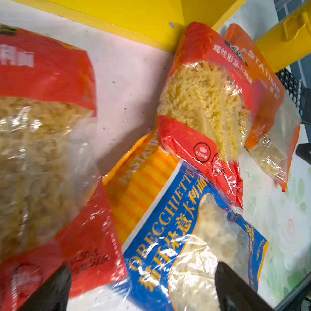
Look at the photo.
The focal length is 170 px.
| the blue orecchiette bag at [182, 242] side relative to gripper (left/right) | right |
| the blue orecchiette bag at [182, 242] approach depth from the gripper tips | 5.9 centimeters |
